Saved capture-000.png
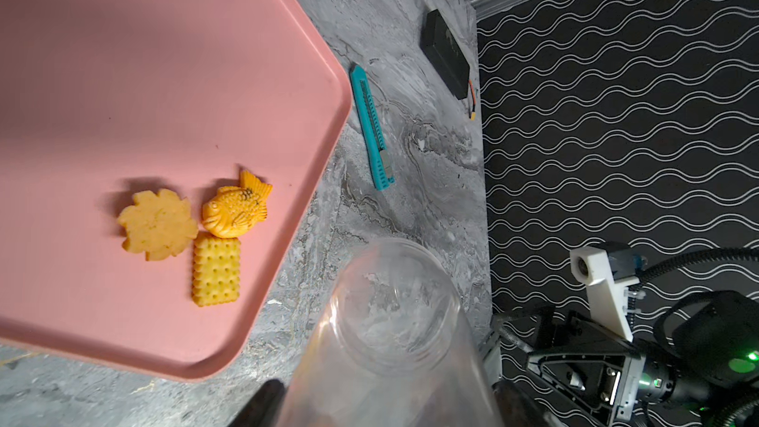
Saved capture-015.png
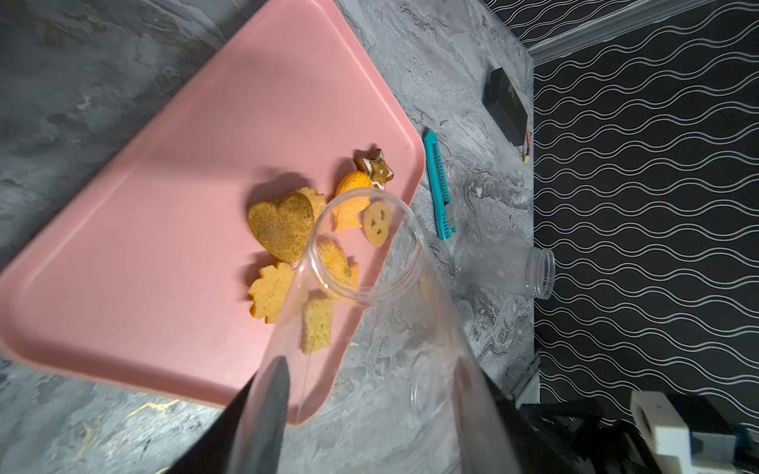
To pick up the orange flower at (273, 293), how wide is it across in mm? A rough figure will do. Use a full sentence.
The real-world width of the orange flower at (273, 293) is close to 27 mm.
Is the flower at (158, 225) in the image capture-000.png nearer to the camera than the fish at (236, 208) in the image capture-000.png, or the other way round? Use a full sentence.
Of the fish at (236, 208) in the image capture-000.png and the flower at (158, 225) in the image capture-000.png, the shallower in depth is the flower.
